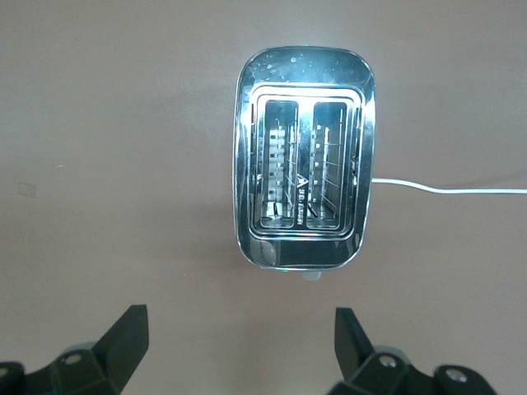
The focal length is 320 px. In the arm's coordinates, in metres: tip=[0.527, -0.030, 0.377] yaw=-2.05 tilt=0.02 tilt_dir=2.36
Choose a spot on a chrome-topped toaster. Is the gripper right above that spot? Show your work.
Chrome-topped toaster: pixel (303, 193)
Going straight down, the gripper lands at: (255, 226)
Gap right in the image ≈ 0.054 m
Gap up in the image ≈ 0.036 m
Image right, in the arm's axes = (cos(yaw), sin(yaw)) = (cos(-2.05), sin(-2.05)) = (-0.461, -0.887)
Image up, in the arm's axes = (-sin(yaw), cos(yaw)) = (0.887, -0.461)
Move = gap right * image right + gap up * image up = 0.054 * (-0.461, -0.887) + 0.036 * (0.887, -0.461) = (0.007, -0.064) m
Goal = tip + move = (0.527, -0.030) + (0.007, -0.064) = (0.534, -0.094) m
Length of the move = sqrt(0.007^2 + (-0.064)^2) = 0.064 m
Lined up (within 0.02 m)? 0.064 >= 0.02, so no
